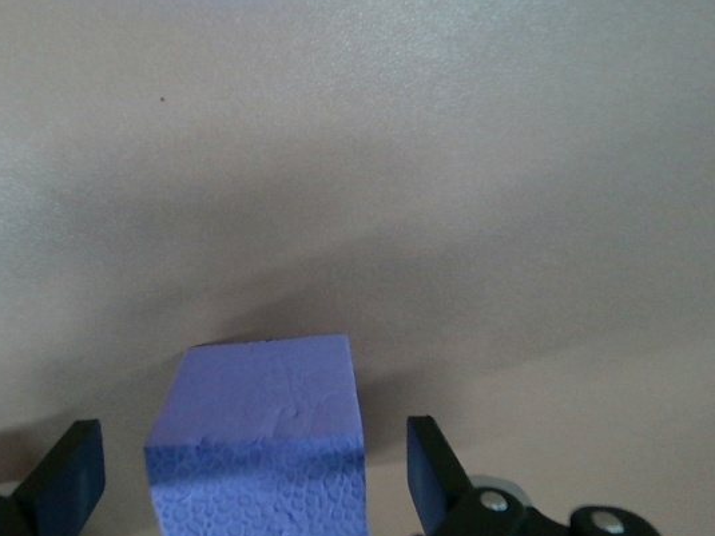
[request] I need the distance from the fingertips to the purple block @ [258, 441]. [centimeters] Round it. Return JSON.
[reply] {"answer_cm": 3}
